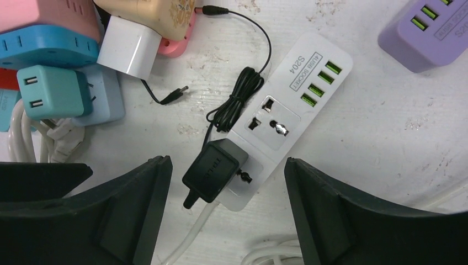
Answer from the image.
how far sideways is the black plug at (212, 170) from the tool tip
Left: 1.0cm.

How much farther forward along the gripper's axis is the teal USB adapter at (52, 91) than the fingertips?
6.2cm.

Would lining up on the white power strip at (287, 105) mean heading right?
Yes.

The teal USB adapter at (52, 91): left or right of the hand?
Left.

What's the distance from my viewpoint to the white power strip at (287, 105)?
19.3cm.

